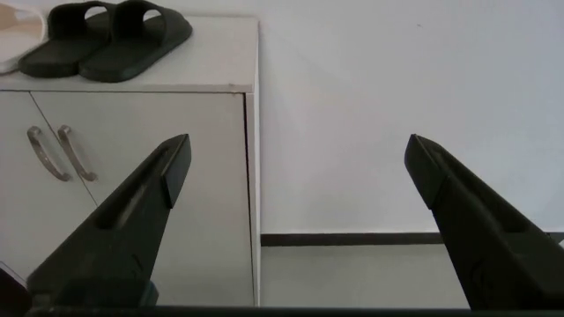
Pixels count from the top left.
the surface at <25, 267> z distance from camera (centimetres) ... 64.4
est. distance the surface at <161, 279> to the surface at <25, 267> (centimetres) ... 29.3
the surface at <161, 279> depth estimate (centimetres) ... 76.5
